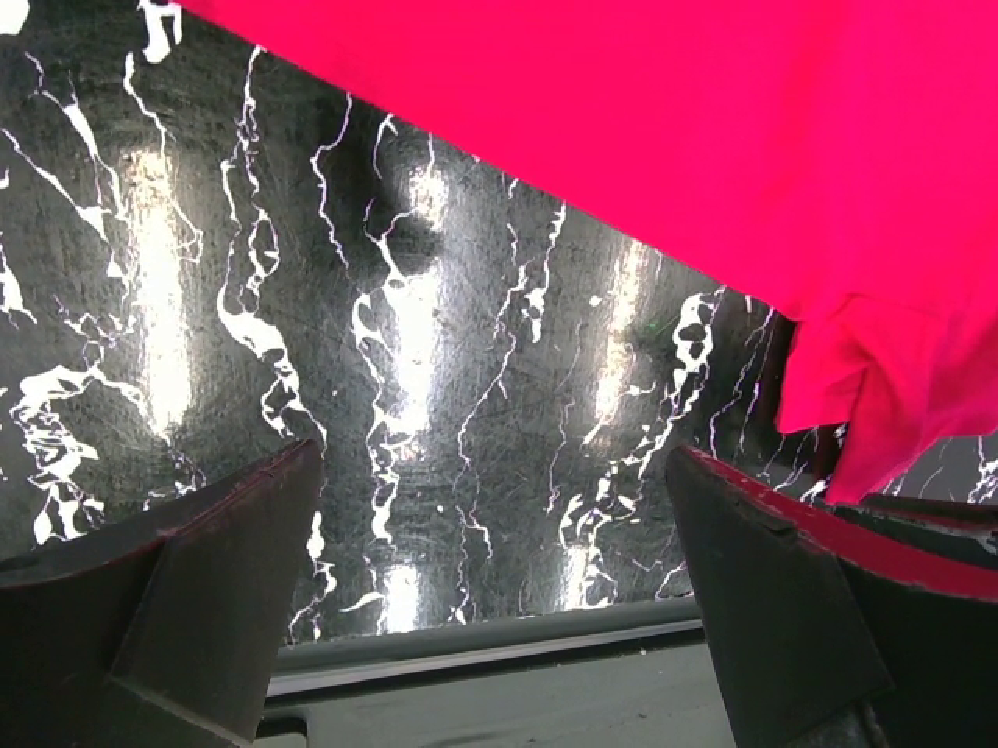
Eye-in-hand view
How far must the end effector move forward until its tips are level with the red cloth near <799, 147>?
7.6 in or so.

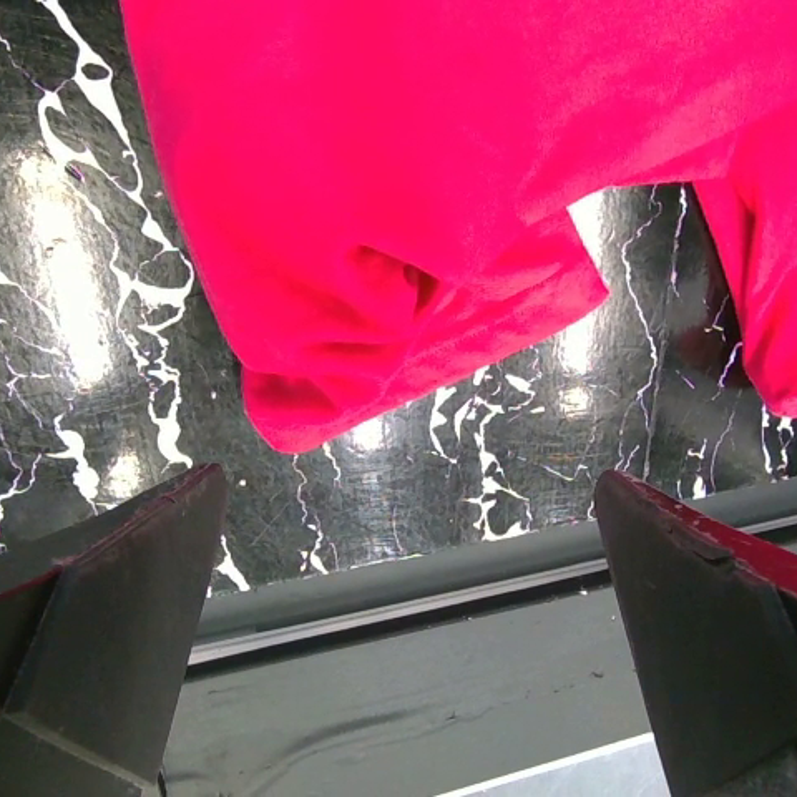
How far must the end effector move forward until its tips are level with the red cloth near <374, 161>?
3.2 in or so.

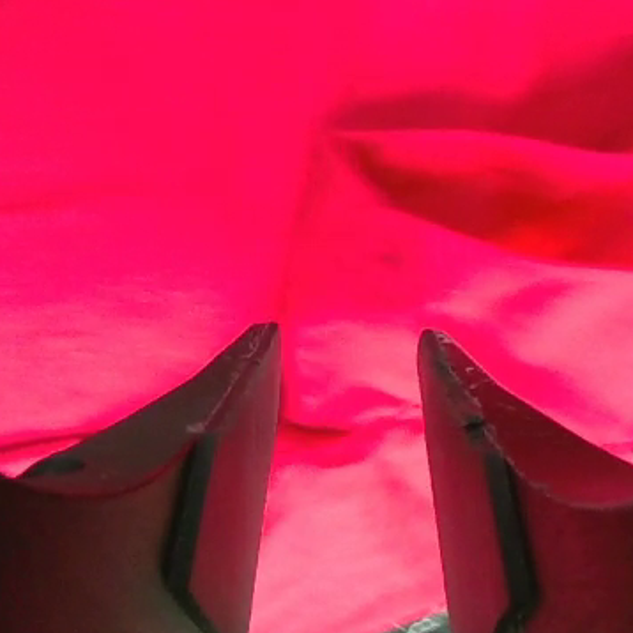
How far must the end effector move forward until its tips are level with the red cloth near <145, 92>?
1.4 in or so.

